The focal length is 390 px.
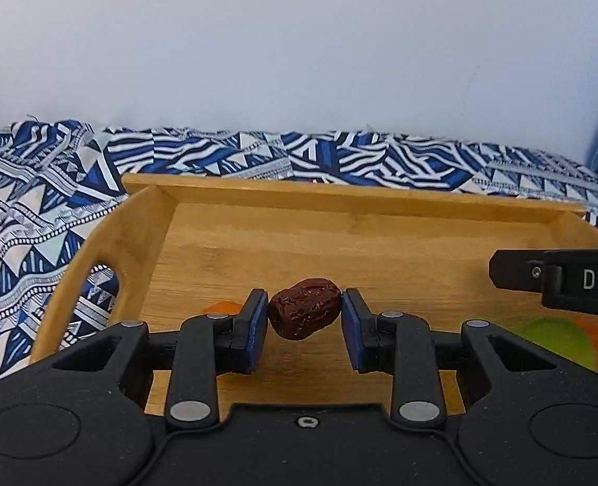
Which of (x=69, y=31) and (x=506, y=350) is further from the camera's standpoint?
(x=69, y=31)

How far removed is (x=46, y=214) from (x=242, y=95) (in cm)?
23.7

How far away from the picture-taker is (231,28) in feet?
1.128

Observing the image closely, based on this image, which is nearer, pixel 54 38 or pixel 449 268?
pixel 449 268

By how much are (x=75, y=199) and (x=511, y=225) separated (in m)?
0.355

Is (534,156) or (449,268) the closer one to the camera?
(449,268)

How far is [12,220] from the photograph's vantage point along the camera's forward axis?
254mm

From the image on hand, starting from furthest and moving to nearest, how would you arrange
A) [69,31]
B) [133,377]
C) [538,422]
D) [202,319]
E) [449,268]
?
[69,31] → [449,268] → [202,319] → [133,377] → [538,422]

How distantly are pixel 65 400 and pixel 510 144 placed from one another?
55.4cm

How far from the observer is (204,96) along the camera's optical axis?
0.394m

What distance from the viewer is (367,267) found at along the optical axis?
0.784 ft

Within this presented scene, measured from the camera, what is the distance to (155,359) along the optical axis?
95mm

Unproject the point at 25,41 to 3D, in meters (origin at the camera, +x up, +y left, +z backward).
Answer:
(0.215, 0.309, -0.313)

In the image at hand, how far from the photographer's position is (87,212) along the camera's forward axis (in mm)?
277

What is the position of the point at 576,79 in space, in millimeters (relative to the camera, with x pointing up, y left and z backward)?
(211, -377, -397)

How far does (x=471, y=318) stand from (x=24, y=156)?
1.456 ft

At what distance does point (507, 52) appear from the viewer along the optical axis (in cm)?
37.3

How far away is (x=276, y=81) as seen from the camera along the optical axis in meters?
0.391

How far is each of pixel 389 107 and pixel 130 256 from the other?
331mm

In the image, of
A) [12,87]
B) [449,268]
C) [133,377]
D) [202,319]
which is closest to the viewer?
[133,377]

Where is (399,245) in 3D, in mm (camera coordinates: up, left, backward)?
(-2, -66, -253)

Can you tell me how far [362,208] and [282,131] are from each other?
203mm

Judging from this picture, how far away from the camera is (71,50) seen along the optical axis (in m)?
0.334
